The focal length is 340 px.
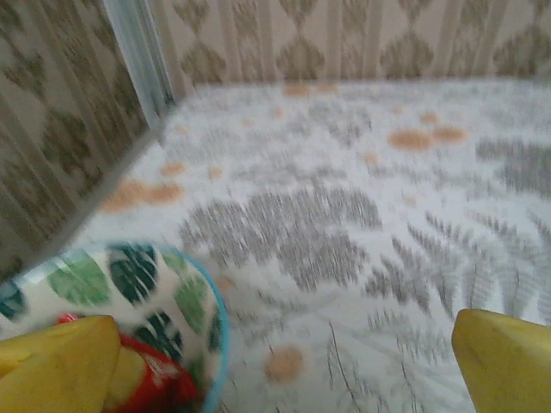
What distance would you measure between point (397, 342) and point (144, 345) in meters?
0.133

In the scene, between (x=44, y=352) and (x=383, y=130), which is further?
(x=383, y=130)

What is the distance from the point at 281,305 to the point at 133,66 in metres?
0.413

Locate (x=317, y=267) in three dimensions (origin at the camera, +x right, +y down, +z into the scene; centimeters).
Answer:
(2.6, 4.1, 22.6)

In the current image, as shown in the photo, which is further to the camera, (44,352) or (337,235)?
(337,235)

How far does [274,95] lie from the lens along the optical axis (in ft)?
1.472

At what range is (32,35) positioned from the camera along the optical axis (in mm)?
318

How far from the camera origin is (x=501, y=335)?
75 millimetres

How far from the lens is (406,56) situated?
443 mm

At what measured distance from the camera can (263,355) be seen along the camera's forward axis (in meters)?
0.183

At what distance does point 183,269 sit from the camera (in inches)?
6.56

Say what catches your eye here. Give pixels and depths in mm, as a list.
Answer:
- leaf-patterned bowl (129, 288): 182 mm

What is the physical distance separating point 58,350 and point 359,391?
0.142m

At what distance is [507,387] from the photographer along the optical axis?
0.239 ft

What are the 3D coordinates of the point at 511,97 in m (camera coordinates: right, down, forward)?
(0.273, -0.128, 0.389)

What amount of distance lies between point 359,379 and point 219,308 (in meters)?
0.084

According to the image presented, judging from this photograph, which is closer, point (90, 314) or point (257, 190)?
point (90, 314)

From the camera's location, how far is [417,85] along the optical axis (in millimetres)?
434
